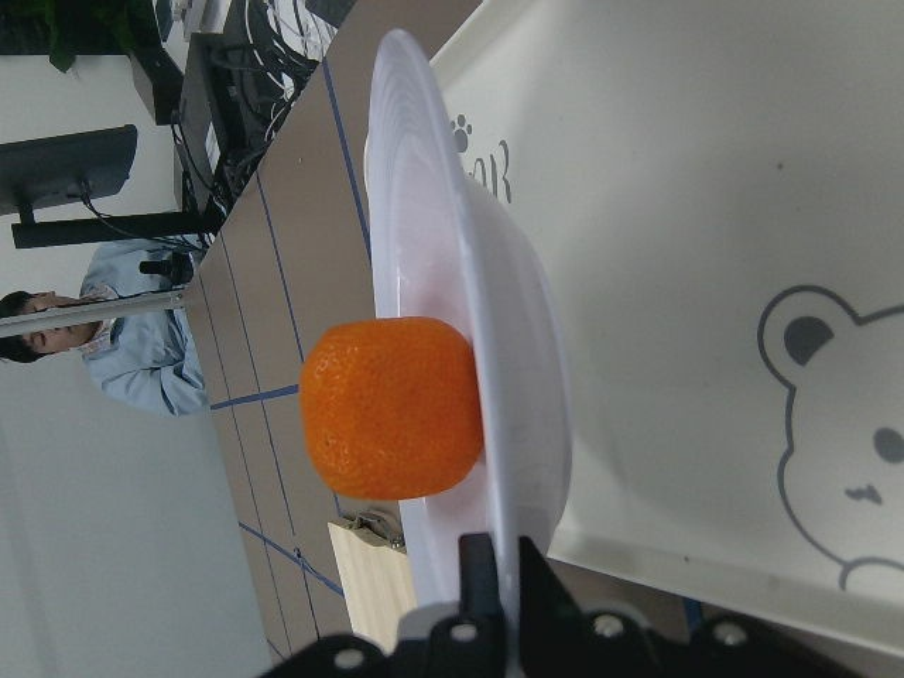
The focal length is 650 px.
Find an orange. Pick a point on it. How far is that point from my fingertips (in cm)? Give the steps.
Where the fingertips would meet: pixel (504, 580), depth ≈ 16.0 cm
Orange: pixel (393, 407), depth ≈ 15.5 cm
Ahead = object depth − fingertip depth = 15.5 − 16.0 = -0.5 cm
Right of the fingertips ≈ -2.7 cm
Down from the fingertips ≈ -4.3 cm
Total distance = √(ahead² + right² + down²) = √((-0.5)² + (-2.7)² + (-4.3)²) = 5.1 cm
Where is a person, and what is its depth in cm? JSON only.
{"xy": [85, 341], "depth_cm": 177.0}
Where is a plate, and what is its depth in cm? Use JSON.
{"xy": [497, 325], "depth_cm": 13.5}
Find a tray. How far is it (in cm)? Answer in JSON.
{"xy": [678, 212], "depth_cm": 23.6}
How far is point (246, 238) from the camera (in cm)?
77.9
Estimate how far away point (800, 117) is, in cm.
19.2
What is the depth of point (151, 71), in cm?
120.9
